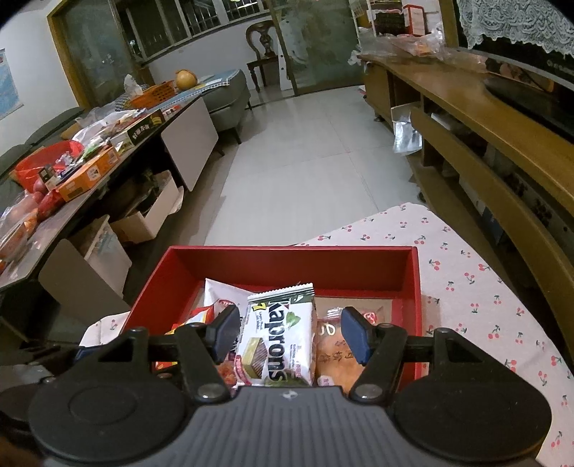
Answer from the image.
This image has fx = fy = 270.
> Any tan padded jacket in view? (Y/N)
N
> Locate a red box with one point.
(287,265)
